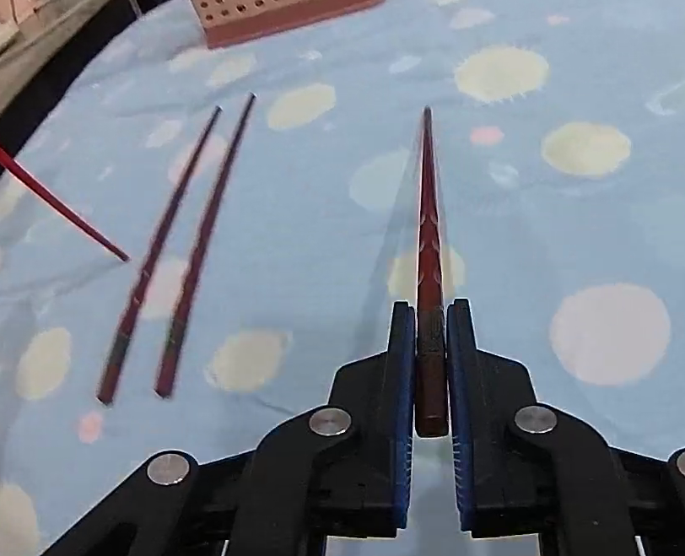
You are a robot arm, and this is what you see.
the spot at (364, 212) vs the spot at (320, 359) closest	spot at (320, 359)
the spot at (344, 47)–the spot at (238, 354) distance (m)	0.265
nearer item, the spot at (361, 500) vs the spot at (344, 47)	spot at (361, 500)
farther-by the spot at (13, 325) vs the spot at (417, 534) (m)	0.146
